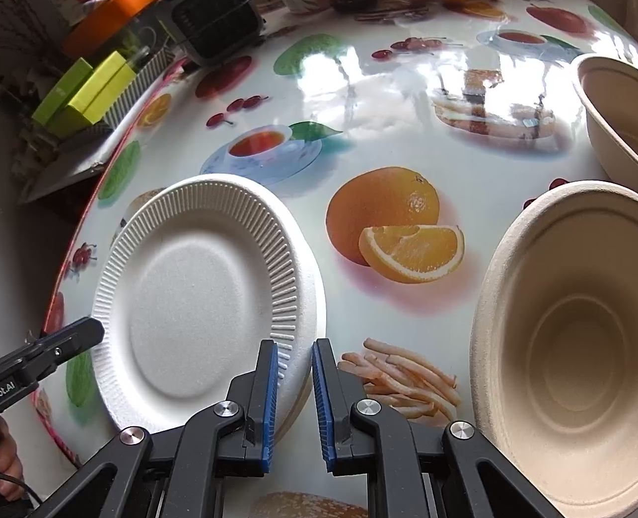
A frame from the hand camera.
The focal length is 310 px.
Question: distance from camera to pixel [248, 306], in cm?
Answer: 15.1

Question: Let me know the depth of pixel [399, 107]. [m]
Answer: 0.195

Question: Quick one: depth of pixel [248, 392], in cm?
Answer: 8.5

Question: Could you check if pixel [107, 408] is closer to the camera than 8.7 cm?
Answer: No.

